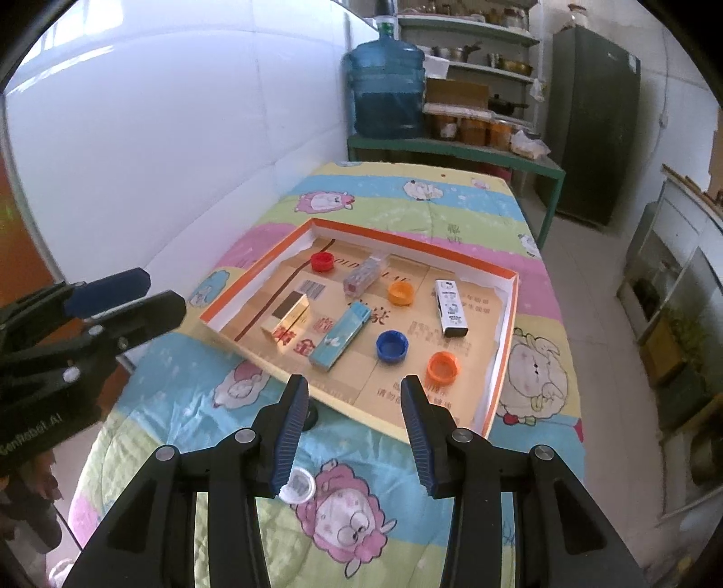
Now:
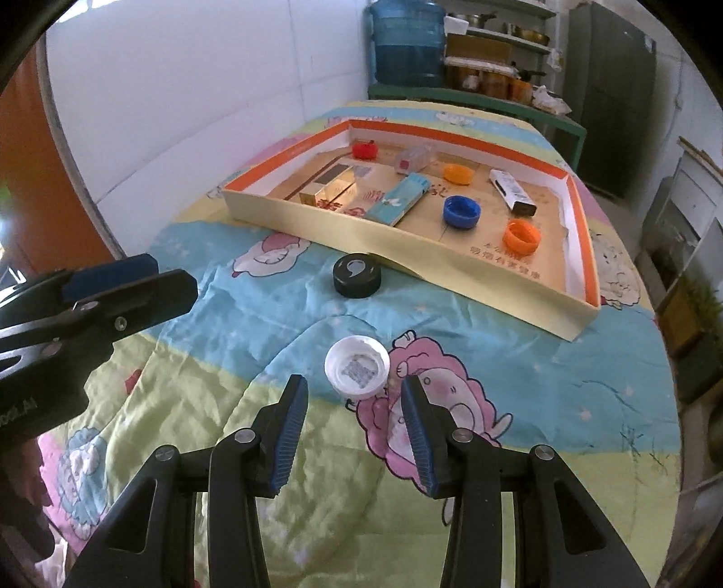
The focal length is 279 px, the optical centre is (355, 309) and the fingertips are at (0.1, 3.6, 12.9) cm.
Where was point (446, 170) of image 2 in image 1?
[392, 287]
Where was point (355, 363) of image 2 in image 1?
[296, 479]
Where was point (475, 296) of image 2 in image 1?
[387, 431]
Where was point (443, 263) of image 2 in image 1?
[363, 411]
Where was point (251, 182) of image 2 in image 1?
[219, 308]
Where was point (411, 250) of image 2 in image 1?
[338, 401]
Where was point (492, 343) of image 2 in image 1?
[392, 470]
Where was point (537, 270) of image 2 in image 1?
[451, 400]
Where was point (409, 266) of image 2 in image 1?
[338, 409]
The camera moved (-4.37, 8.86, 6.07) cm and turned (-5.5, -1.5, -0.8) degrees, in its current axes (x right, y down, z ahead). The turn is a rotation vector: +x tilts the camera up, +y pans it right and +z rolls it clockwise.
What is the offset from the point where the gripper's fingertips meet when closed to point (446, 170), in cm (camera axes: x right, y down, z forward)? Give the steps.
Match in image 1: (392, 287)
Lens distortion: too large to triangulate
Depth by eye ≈ 24.2 cm
Right of the camera ≈ 9.0 cm
Down from the camera ≈ -13.8 cm
From the fingertips = (right, down, depth) − fingertips = (9.0, -13.8, 24.2) − (0.1, 3.6, 12.9) = (8.9, -17.4, 11.3) cm
Would the fingertips close on that exact spot? no
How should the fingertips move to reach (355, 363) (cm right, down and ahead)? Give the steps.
Match in image 1: (296, 479)
Lens distortion: too large to triangulate
Depth by eye ≈ 13.8 cm
Right of the camera = (x − centre x) × depth ÷ focal length = (355 − 355) × 13.8 ÷ 279 = 0.0 cm
Down from the camera = (y − centre y) × depth ÷ focal length = (363 − 309) × 13.8 ÷ 279 = 2.7 cm
From the fingertips = (right, down, depth) − fingertips = (0.0, 2.7, 13.8) − (0.1, 3.6, 12.9) = (-0.1, -0.9, 0.9) cm
Would the fingertips close on that exact spot? maybe
